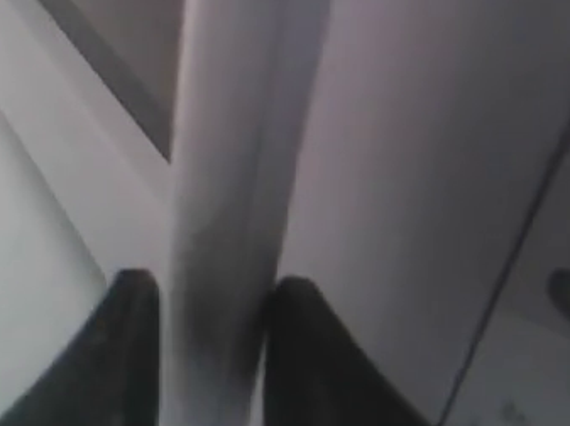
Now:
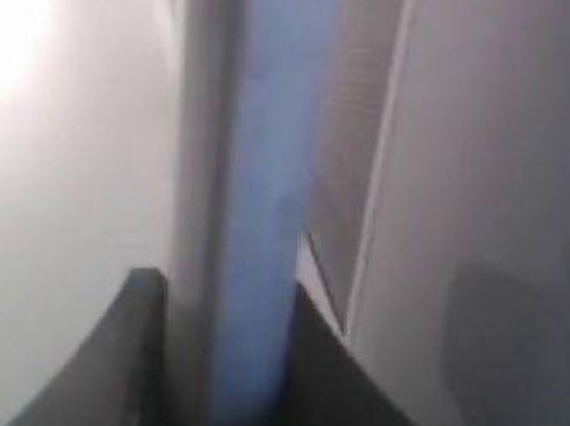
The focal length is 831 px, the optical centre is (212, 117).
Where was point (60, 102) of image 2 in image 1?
out of view
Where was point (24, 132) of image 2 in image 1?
out of view
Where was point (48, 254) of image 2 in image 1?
out of view
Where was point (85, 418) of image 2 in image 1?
on the gripper
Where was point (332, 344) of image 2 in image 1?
on the gripper
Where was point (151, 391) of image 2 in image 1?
on the gripper
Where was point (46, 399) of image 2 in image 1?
on the gripper
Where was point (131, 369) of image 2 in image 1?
on the gripper
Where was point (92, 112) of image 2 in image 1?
out of view
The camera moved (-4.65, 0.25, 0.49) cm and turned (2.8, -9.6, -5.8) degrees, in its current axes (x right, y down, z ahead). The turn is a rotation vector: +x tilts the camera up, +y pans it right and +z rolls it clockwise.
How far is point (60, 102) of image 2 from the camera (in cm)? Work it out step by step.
Same point in image 1: out of view, so can't triangulate
Estimated depth ≈ 38.9 cm
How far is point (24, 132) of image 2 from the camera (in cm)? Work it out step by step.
Same point in image 1: out of view, so can't triangulate
Estimated depth ≈ 36.6 cm
